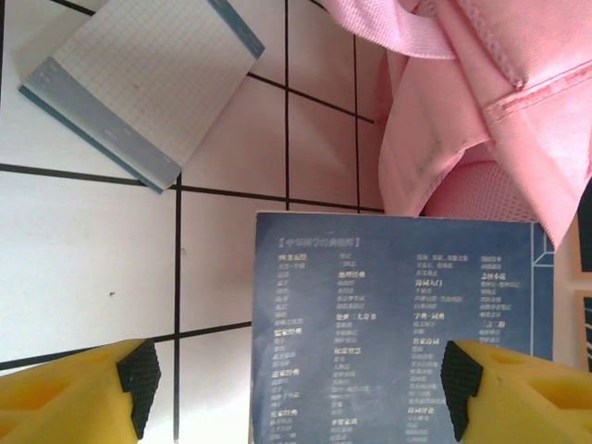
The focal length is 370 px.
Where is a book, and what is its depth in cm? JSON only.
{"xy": [363, 298], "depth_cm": 14.6}
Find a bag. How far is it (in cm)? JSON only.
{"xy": [487, 129], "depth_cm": 15.9}
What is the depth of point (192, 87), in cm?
25.3
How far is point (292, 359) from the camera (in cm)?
14.3
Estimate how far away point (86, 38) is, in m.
0.205
